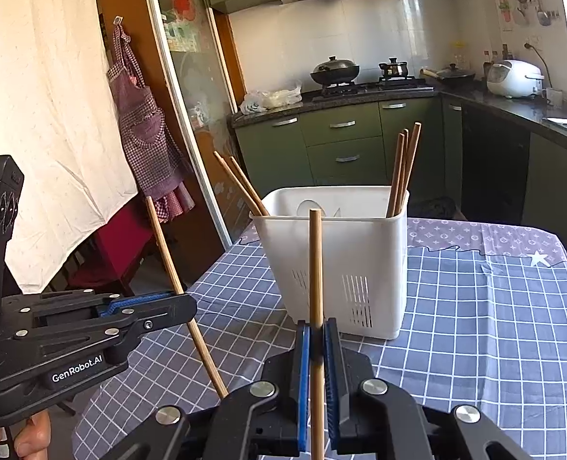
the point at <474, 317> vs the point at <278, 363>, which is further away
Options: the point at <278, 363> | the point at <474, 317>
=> the point at <474, 317>
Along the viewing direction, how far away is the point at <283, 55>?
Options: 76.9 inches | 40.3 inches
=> 76.9 inches
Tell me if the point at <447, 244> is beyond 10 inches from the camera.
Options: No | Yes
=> Yes
